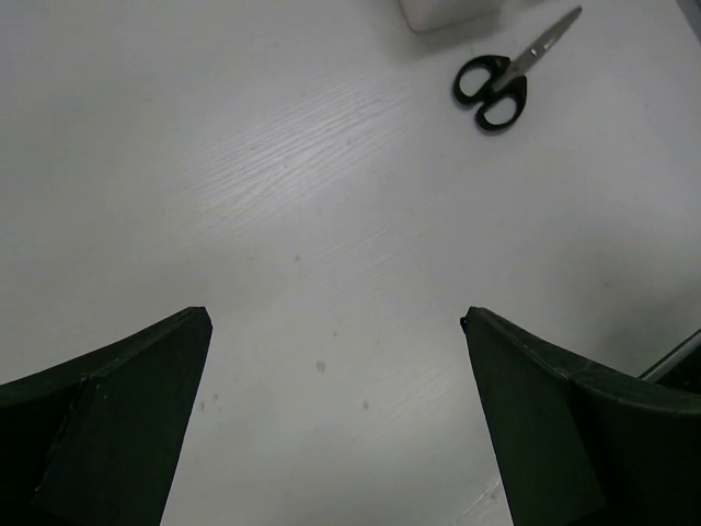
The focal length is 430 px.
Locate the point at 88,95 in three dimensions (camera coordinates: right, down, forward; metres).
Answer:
(-0.192, -0.125, 0.307)

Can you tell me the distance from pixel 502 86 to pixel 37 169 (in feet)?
1.194

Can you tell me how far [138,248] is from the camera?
306mm

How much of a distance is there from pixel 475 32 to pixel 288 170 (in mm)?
205

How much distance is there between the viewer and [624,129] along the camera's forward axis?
38.7cm

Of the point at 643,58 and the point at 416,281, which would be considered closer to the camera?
the point at 416,281

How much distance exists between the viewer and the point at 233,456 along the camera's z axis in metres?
0.307

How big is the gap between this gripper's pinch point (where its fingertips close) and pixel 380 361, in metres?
0.192

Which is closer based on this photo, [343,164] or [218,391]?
[218,391]

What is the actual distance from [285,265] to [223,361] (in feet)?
0.270

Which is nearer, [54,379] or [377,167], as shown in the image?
[54,379]

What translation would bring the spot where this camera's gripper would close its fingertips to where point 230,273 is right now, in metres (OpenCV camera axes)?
(-0.085, -0.013, 0.166)

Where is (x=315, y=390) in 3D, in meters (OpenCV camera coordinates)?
(-0.028, 0.091, 0.321)

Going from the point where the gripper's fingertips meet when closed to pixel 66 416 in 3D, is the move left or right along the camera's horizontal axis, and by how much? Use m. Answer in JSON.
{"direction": "left", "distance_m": 0.045}

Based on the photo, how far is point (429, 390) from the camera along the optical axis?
33.6 centimetres

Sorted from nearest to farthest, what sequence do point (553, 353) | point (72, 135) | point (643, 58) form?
point (553, 353)
point (72, 135)
point (643, 58)

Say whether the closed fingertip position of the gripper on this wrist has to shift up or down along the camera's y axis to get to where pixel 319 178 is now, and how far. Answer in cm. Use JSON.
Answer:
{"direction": "up", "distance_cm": 8.7}

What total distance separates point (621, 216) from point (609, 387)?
14.33 inches

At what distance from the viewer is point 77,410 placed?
78mm

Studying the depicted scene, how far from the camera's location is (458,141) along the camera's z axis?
0.356 meters

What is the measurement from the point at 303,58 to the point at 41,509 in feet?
1.106

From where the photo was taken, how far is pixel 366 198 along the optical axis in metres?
0.338

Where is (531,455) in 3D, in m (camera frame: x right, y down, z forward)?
(0.041, 0.043, 0.098)

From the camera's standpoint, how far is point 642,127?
391 millimetres

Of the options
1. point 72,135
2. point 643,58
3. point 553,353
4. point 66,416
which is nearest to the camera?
point 66,416

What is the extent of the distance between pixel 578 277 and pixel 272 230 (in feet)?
0.858

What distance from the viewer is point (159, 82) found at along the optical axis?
0.317 meters
